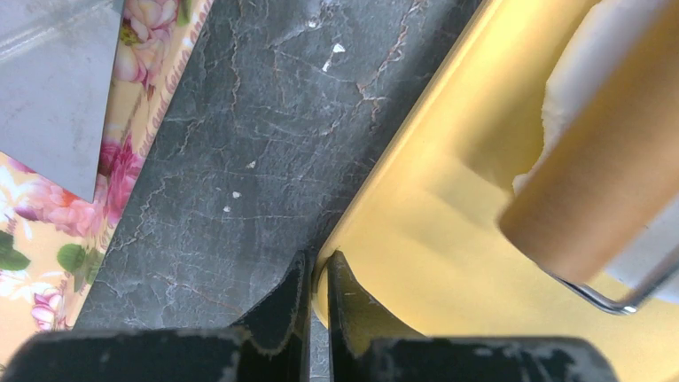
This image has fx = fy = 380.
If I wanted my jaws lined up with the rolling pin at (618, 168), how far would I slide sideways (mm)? 71 mm to the right
